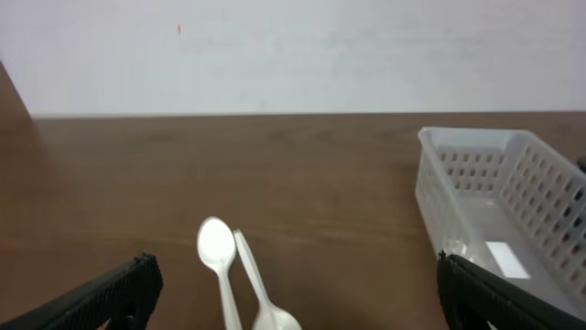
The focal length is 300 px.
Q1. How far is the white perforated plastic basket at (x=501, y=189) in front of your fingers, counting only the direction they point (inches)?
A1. 9.4in from the fingertips.

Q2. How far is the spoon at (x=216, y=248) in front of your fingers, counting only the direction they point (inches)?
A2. 6.4in from the fingertips.

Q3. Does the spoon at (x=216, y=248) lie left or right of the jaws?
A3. The spoon at (x=216, y=248)? left.

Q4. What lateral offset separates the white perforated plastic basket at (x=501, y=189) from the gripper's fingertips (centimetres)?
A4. Approximately 25.0cm to the right.

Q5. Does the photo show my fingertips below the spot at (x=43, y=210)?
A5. Yes.

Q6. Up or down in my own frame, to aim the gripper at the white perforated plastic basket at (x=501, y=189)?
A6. Move the gripper down.

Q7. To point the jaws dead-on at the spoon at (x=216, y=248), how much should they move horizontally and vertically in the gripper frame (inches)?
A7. Move the gripper 3.1in to the left and 5.4in down.

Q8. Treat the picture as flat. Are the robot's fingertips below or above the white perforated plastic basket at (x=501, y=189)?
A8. The robot's fingertips appear below the white perforated plastic basket at (x=501, y=189) in the picture.

